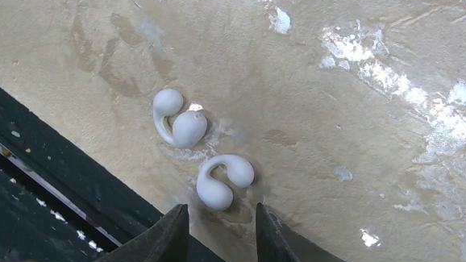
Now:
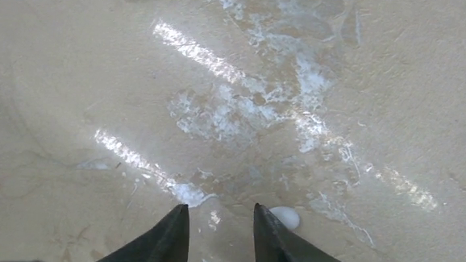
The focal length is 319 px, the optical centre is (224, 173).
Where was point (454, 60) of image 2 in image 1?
out of view
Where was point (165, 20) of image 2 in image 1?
out of view
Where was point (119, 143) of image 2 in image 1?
out of view
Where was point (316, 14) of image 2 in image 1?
out of view
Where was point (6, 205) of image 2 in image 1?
out of view
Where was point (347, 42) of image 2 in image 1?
out of view
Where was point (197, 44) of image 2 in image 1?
out of view
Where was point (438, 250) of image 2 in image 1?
out of view
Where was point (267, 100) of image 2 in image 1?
out of view
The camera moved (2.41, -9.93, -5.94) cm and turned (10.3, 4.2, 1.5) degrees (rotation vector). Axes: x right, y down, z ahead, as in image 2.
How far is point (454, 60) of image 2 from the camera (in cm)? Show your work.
Same point in image 1: out of view, so can't triangulate
Estimated depth ~ 17.2 cm
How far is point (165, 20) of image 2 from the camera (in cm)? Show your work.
Same point in image 1: out of view, so can't triangulate
Estimated depth ~ 19.8 cm
